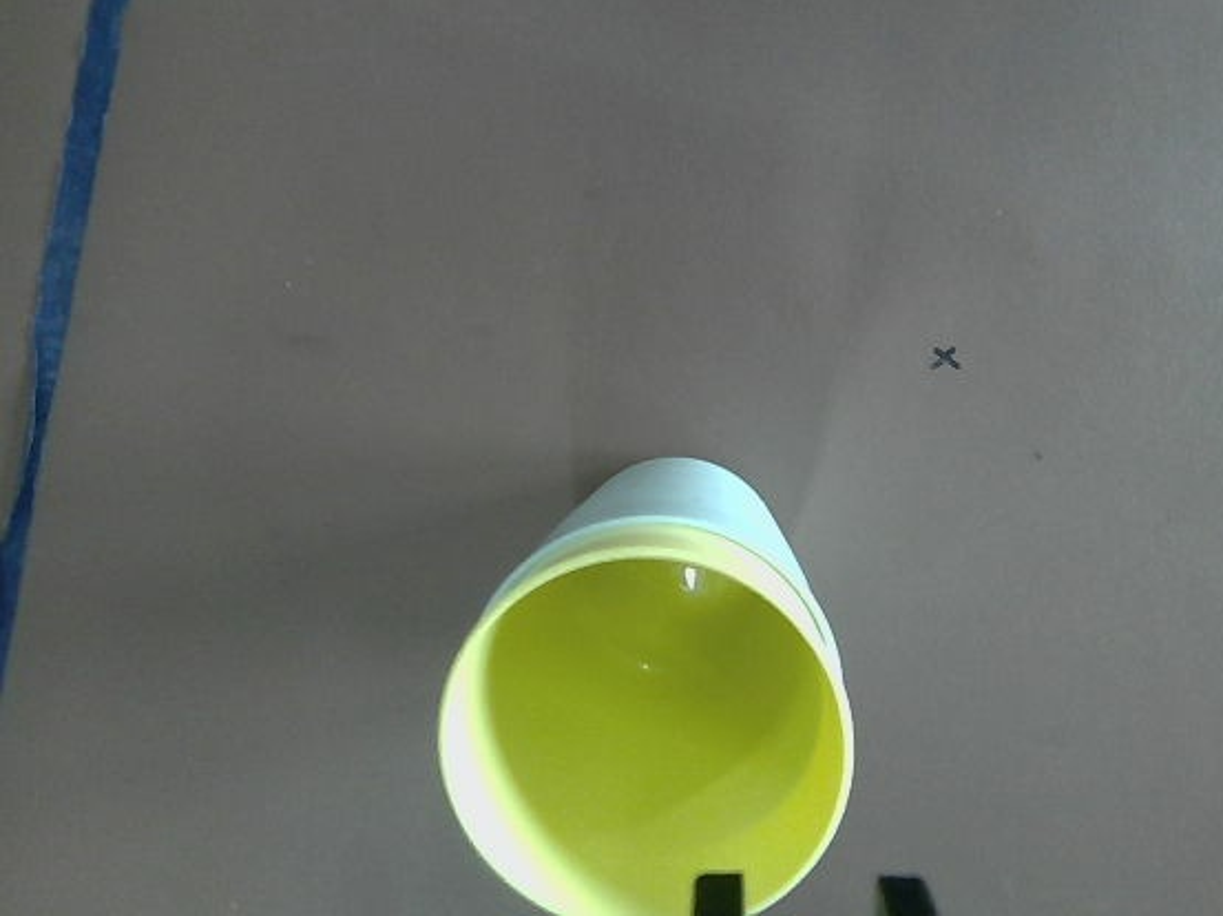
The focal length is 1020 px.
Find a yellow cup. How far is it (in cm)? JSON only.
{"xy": [646, 733], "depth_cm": 24.6}
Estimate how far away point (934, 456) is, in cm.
28.0
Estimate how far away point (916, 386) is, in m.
0.276
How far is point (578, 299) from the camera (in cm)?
27.4
